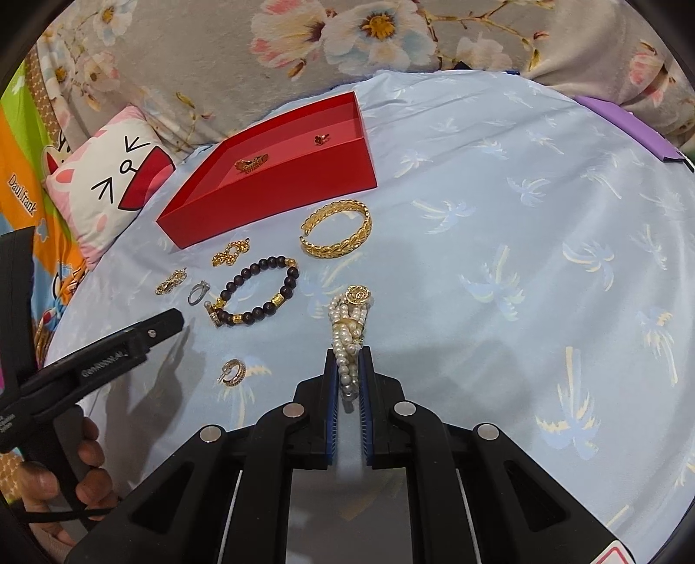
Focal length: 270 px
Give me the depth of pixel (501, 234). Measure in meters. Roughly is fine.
Around 0.16 meters.

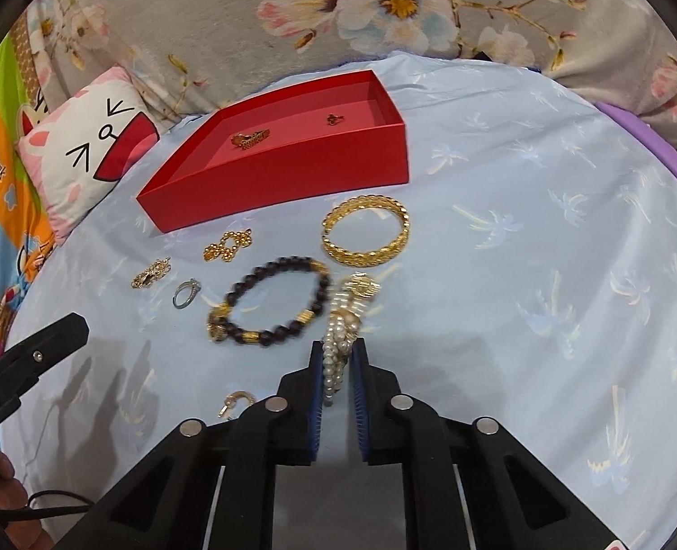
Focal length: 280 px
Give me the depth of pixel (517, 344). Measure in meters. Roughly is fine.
Around 0.11 meters.

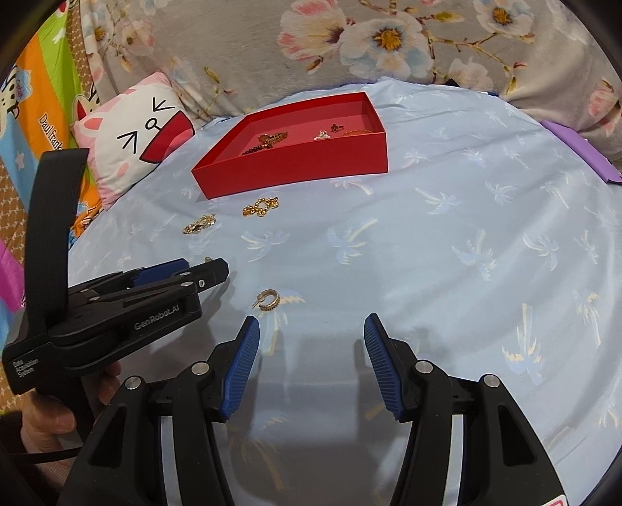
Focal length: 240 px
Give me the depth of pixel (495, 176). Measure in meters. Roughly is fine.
Around 0.21 meters.

